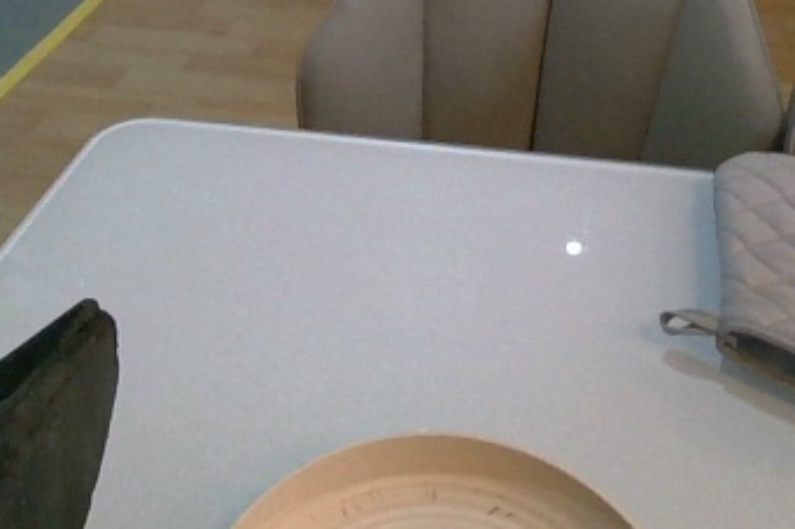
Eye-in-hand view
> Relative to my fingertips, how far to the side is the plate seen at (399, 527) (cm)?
Left by 1.2 centimetres
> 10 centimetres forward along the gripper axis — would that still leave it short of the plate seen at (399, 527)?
Yes
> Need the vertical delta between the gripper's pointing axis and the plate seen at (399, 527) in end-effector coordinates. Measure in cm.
Down by 33.0 centimetres
